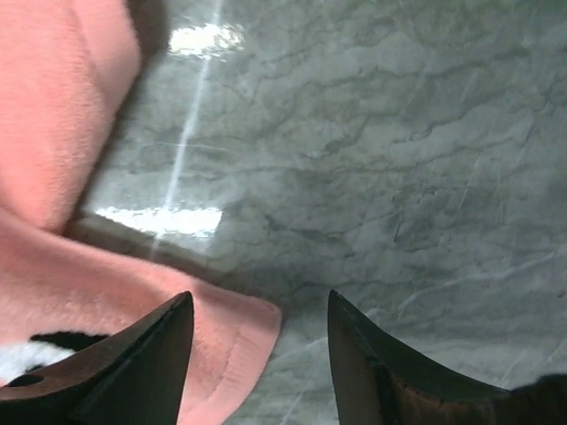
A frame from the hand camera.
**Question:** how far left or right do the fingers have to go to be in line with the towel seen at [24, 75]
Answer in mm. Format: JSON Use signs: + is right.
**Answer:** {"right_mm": -73}

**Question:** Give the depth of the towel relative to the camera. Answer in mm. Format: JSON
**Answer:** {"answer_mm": 132}

